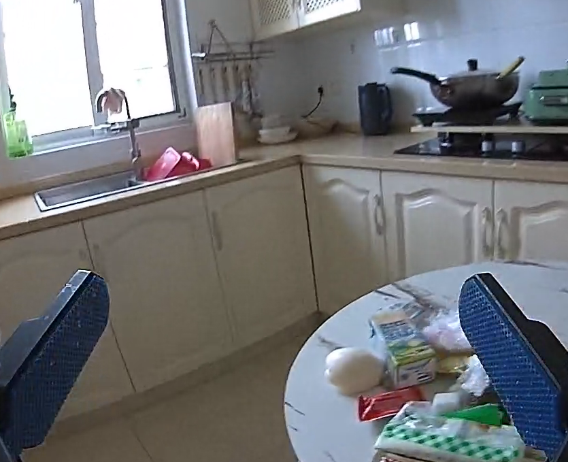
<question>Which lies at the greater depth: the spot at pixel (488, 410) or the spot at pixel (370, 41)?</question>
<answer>spot at pixel (370, 41)</answer>
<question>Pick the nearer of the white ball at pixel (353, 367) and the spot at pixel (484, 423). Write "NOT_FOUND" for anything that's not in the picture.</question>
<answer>spot at pixel (484, 423)</answer>
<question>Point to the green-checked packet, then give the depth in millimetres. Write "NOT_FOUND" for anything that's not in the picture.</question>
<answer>(448, 445), 339 mm</answer>
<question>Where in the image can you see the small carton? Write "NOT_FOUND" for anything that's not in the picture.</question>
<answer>(404, 345)</answer>
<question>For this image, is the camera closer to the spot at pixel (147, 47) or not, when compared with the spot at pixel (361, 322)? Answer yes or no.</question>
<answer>no</answer>
